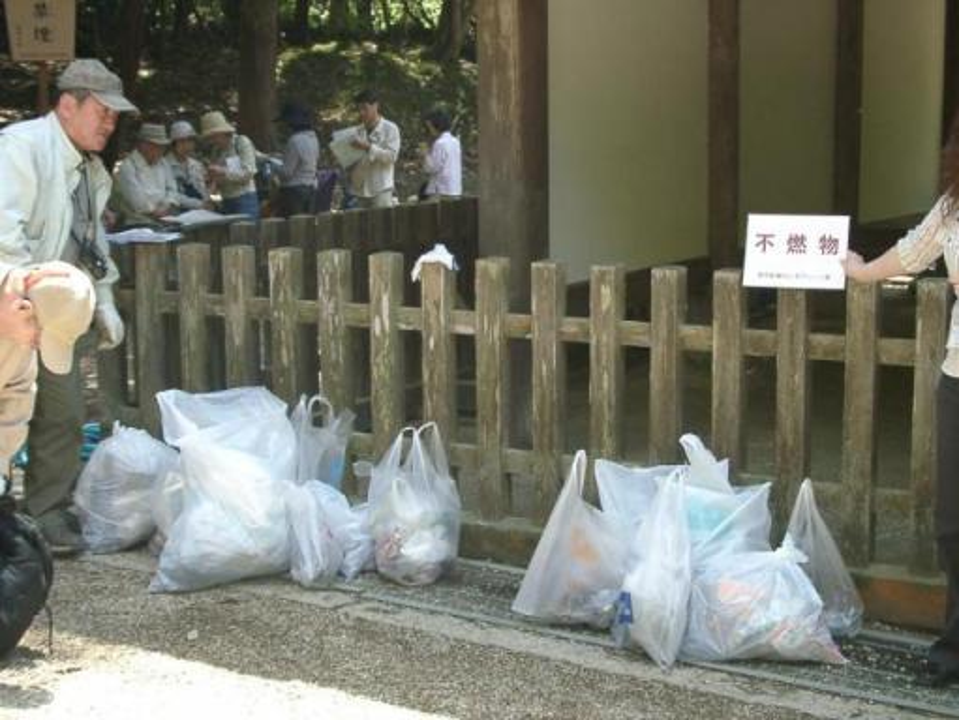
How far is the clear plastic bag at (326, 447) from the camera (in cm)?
554.3
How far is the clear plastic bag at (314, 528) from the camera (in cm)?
513.3
